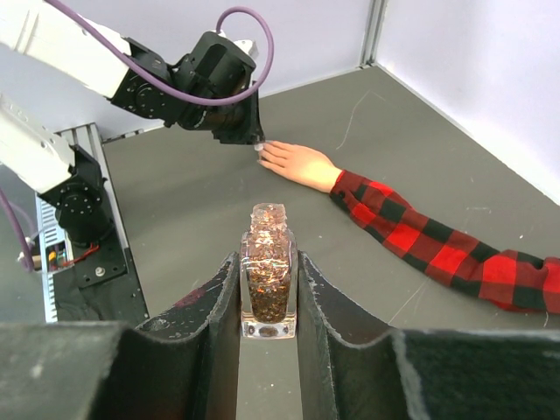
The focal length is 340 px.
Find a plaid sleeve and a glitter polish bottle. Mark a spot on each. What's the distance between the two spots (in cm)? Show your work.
Plaid sleeve: at (516, 280), depth ≈ 44.9 cm
Glitter polish bottle: at (269, 249), depth ≈ 11.9 cm
Gap across the image ≈ 32.7 cm
Depth gap = 44.9 − 11.9 = 33.0 cm
Distance = √(gap across the image² + depth gap²) = √(32.7² + 33.0²) = 46.5 cm
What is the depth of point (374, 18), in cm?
86.8
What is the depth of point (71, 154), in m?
0.455
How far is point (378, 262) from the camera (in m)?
0.535
